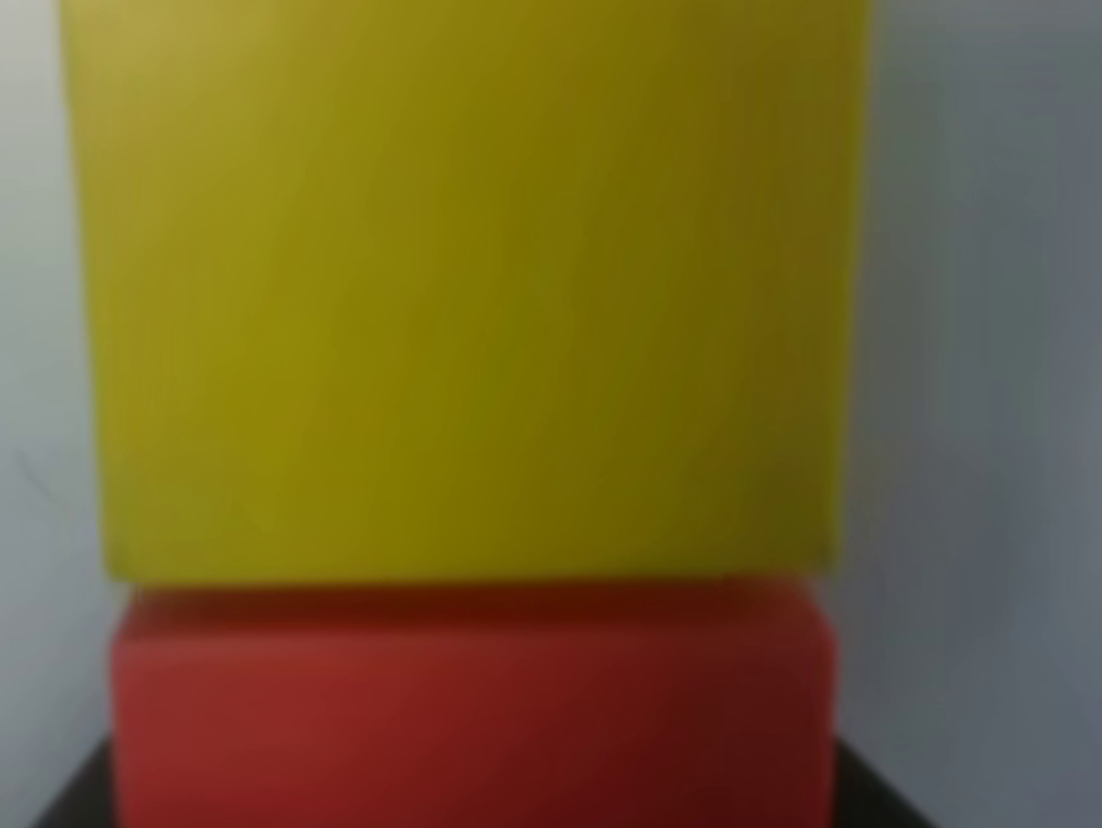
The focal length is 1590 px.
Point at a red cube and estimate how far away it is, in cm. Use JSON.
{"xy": [471, 790], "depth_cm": 9.7}
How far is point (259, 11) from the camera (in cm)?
8.4
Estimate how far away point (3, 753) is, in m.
0.122
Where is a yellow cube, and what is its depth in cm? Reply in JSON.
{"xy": [471, 186], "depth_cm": 8.7}
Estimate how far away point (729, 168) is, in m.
0.087
